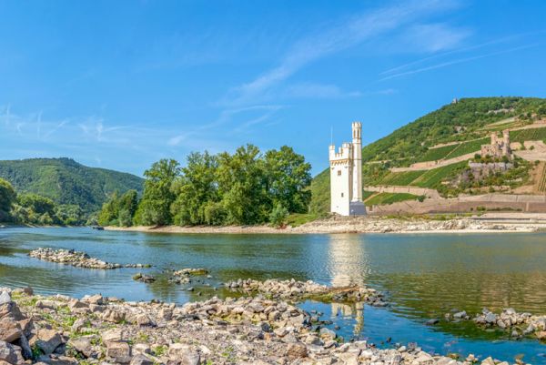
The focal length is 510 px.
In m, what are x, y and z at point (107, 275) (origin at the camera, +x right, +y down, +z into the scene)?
(-9.87, 5.55, 30.20)

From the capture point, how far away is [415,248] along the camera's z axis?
49062 millimetres

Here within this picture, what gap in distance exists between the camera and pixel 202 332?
1371 cm

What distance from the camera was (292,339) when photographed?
45.8ft

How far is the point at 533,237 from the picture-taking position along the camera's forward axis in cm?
6512

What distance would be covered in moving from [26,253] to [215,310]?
32.2 meters

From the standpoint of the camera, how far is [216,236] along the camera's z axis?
257 feet

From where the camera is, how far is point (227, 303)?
19.4m

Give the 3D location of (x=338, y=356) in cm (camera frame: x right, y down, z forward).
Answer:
(161, 430, 1251)

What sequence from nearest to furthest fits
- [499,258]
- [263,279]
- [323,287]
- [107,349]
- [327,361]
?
[107,349], [327,361], [323,287], [263,279], [499,258]

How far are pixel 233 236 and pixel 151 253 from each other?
107 ft

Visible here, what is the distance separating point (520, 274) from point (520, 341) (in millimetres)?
15918

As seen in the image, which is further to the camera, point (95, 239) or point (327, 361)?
point (95, 239)

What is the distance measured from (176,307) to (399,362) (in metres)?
9.15

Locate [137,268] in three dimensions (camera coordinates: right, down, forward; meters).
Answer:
(-9.11, 5.76, 34.06)

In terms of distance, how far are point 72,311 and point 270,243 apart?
45430 millimetres

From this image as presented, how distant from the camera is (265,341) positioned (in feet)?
44.2

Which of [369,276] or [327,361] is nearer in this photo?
[327,361]

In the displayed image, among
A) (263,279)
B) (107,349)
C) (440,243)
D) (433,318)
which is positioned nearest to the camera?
(107,349)

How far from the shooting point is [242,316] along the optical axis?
1750 centimetres

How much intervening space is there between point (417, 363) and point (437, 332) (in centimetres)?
458

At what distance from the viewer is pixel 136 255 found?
43906 millimetres

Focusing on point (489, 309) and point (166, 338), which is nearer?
point (166, 338)
